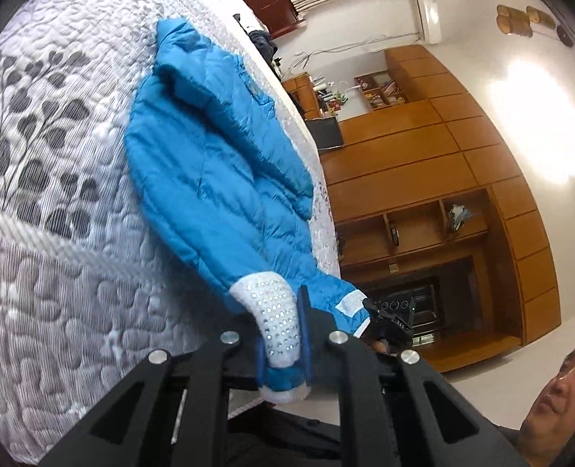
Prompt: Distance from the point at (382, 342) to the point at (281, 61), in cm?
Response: ~344.0 cm

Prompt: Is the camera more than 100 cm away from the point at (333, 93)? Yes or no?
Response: yes

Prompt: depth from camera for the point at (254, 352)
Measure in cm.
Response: ~7.7 cm

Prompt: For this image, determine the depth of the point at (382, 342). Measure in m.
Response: ~0.327 m

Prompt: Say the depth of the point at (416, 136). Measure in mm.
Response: ~1780 mm

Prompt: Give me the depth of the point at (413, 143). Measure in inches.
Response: ~70.2 in

